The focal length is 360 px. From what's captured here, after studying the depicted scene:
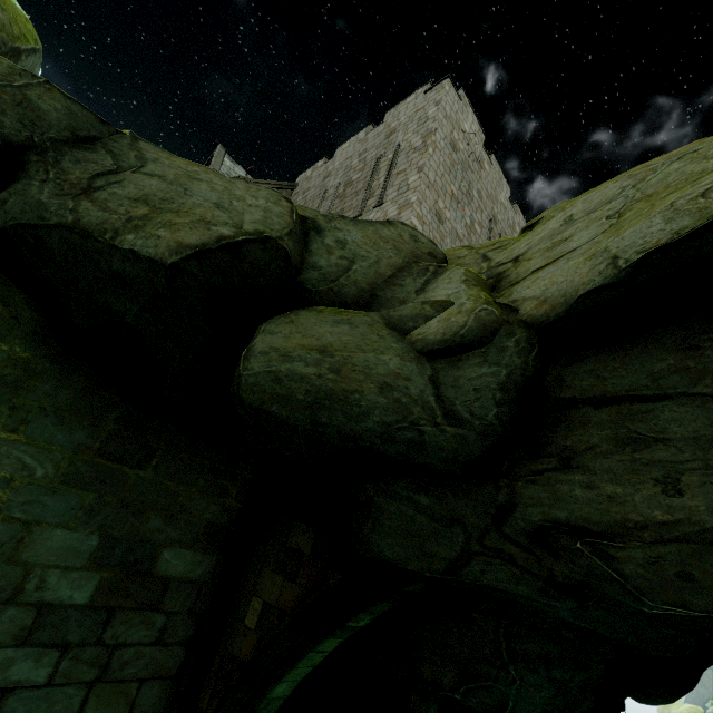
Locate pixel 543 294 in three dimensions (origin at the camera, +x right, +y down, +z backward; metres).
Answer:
(2.09, -0.69, -4.00)

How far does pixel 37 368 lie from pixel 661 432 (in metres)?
7.28

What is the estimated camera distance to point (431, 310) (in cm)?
455

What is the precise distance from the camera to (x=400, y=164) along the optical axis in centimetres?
1284

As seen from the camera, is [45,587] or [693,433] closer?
[693,433]

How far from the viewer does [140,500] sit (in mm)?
5465

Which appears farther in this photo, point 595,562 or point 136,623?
point 136,623

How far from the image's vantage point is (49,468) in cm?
473

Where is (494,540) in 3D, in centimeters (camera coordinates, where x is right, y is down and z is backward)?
(148, 198, -382)

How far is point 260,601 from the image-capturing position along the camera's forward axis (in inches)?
227

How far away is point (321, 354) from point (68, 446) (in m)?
3.86

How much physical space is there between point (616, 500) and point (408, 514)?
2043mm

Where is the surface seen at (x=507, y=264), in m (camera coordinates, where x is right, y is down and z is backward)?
(2.23, -1.36, -5.26)

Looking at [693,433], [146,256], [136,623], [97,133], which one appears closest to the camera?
[693,433]

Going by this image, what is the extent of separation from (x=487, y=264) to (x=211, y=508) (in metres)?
6.24

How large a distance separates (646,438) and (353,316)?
3.34 meters

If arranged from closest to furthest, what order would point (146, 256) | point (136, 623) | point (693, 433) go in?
point (693, 433), point (146, 256), point (136, 623)

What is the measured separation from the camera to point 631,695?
4.65 metres

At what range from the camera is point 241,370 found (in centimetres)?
405

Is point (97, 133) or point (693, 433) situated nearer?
point (693, 433)

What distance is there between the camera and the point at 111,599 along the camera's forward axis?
5.05 m

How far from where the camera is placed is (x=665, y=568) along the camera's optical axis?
3043 mm

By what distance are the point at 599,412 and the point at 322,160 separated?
64.5ft
